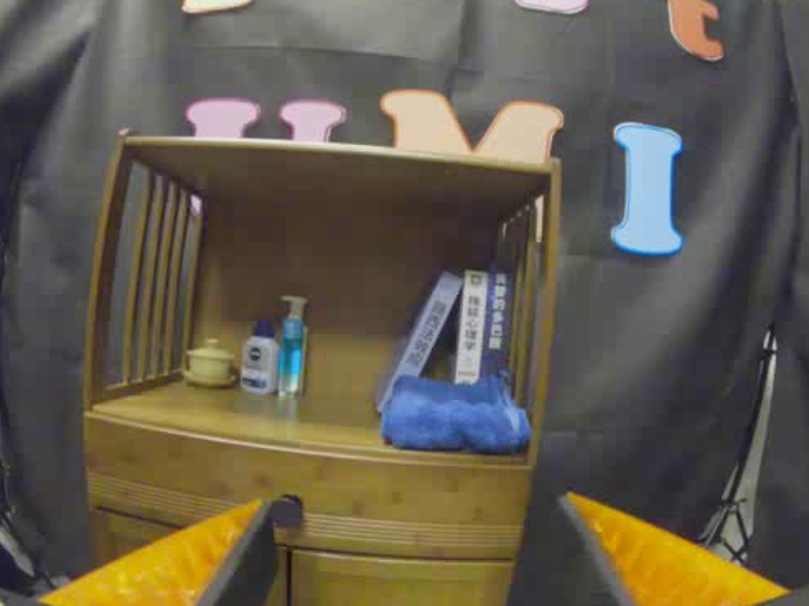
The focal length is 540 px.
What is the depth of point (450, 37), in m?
1.015
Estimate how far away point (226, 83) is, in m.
0.971
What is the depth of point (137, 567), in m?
0.097
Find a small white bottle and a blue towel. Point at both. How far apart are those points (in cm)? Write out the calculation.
Small white bottle: at (262, 353), depth ≈ 86.3 cm
Blue towel: at (445, 415), depth ≈ 60.4 cm
Gap across the image ≈ 29.5 cm
Depth gap = 86.3 - 60.4 = 25.9 cm
Distance = √(gap across the image² + depth gap²) = √(29.5² + 25.9²) = 39.3 cm
